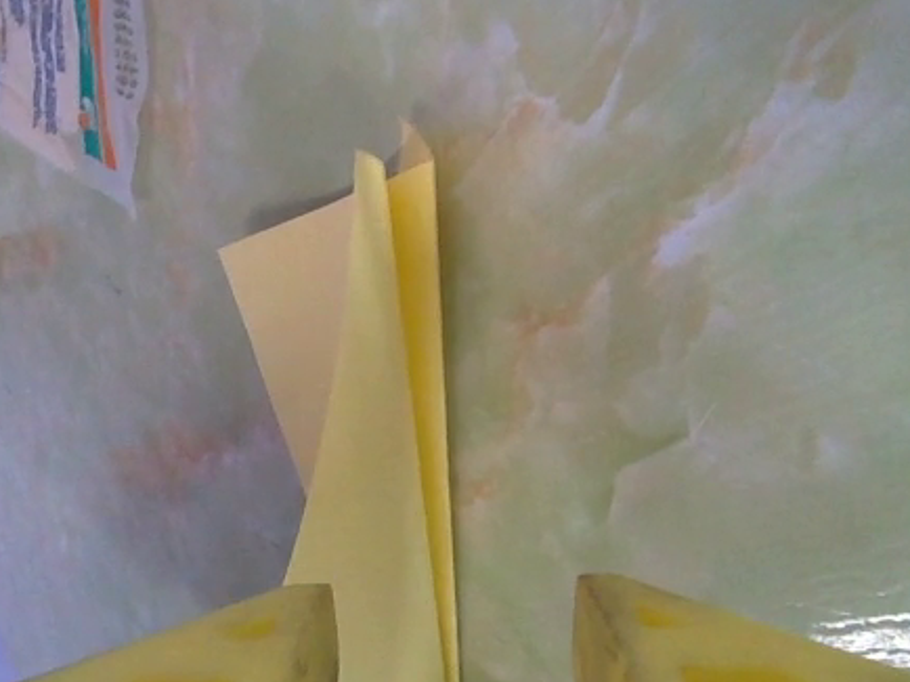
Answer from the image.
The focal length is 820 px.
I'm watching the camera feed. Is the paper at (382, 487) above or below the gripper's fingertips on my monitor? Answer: above
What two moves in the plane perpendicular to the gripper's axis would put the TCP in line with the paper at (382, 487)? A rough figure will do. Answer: 14 millimeters to the left, then 36 millimeters down
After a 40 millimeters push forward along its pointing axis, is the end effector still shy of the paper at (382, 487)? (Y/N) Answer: Y
